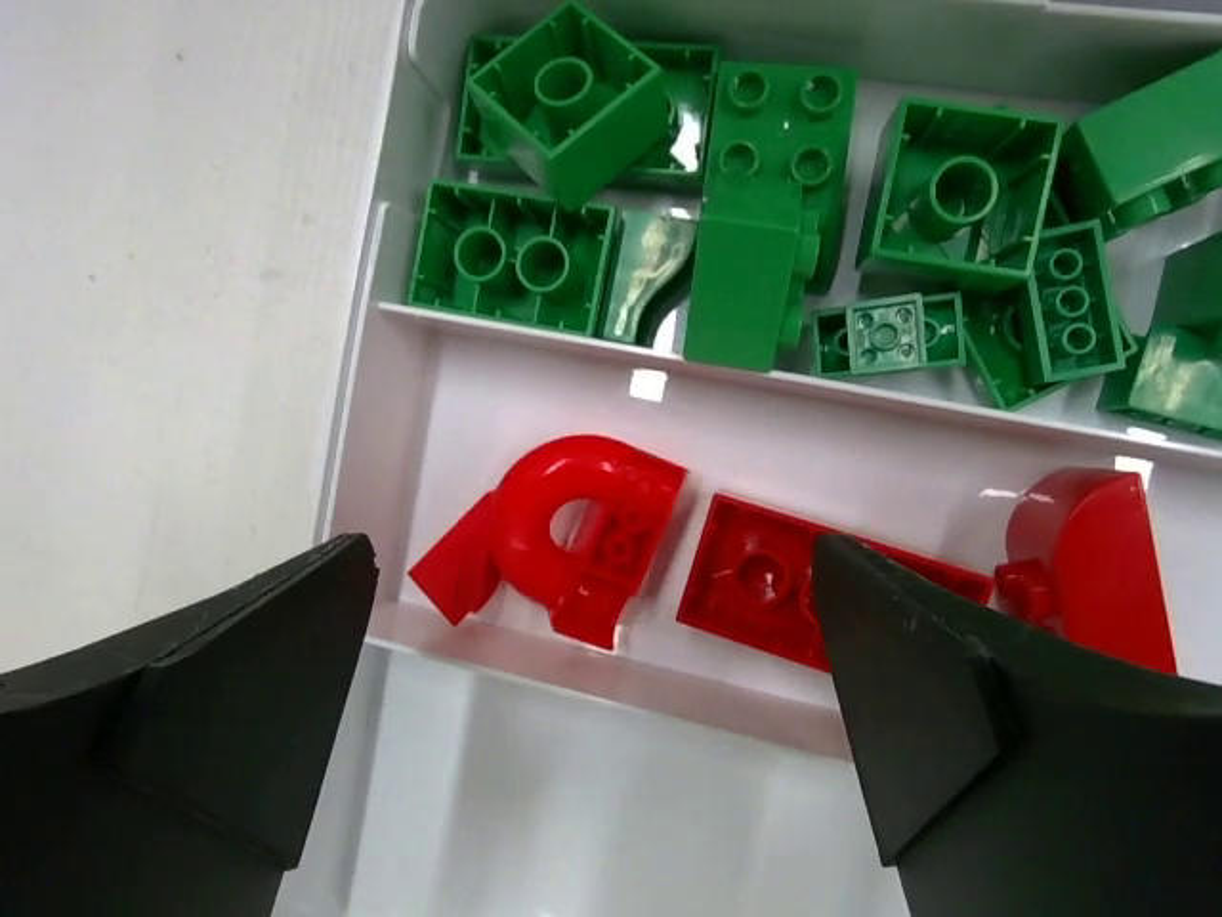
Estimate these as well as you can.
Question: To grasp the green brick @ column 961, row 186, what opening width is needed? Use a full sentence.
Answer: The width across the green brick @ column 961, row 186 works out to 33 mm.

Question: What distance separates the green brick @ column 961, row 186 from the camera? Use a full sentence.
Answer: The z-distance from the camera to the green brick @ column 961, row 186 is 151 mm.

